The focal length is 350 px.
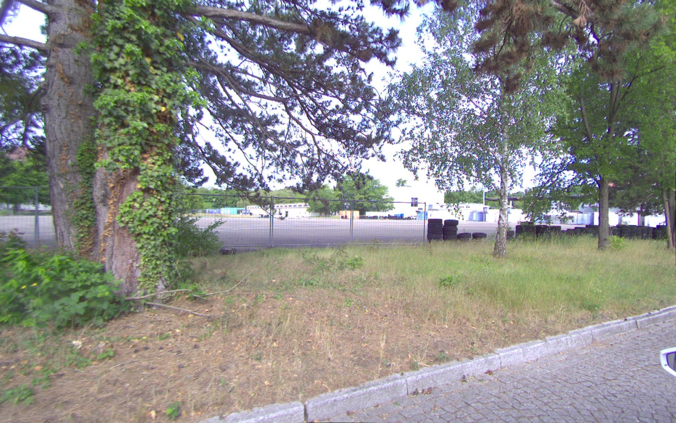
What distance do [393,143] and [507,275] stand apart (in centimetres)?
488

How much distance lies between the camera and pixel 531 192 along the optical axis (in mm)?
16183

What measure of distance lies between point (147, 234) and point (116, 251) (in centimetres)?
34

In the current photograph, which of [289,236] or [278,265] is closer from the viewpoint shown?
[278,265]

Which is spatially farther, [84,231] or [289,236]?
[289,236]

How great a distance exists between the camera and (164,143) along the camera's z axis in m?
3.97

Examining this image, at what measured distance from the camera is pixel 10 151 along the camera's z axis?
1034 centimetres

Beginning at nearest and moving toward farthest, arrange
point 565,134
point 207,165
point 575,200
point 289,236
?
point 207,165 < point 565,134 < point 575,200 < point 289,236

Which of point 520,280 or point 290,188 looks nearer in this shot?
point 520,280

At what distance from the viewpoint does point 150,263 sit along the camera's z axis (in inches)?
154

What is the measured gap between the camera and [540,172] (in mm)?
15390

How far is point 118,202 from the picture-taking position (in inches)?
148

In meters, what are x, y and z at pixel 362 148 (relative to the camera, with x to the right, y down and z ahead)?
(0.66, -1.95, 10.67)

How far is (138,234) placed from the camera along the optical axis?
12.6 feet

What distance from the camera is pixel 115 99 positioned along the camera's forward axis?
11.7 ft

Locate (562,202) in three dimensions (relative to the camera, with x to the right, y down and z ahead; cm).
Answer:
(991, -50, 1551)

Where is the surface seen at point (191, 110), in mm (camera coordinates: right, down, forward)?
(-1674, -1115, 3882)

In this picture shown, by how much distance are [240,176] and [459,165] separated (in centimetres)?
671

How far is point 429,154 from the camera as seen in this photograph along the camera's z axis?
11764mm

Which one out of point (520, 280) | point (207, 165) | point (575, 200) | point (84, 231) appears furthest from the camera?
point (575, 200)

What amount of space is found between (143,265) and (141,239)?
0.28 metres

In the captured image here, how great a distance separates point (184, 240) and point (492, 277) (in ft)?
27.3

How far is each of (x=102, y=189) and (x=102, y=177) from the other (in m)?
0.13
